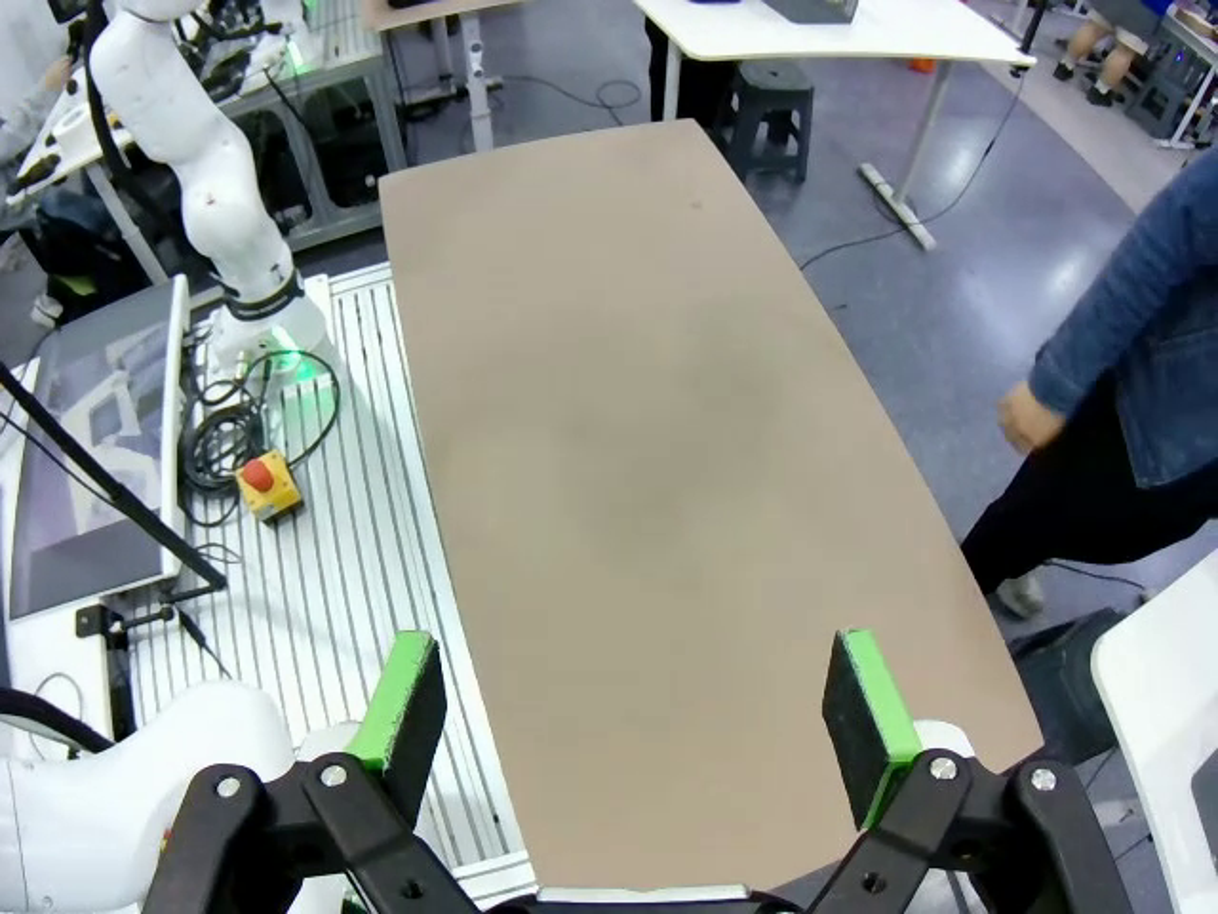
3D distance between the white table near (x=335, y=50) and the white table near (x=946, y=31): 178.0 centimeters.
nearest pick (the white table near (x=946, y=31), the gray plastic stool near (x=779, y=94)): The white table.
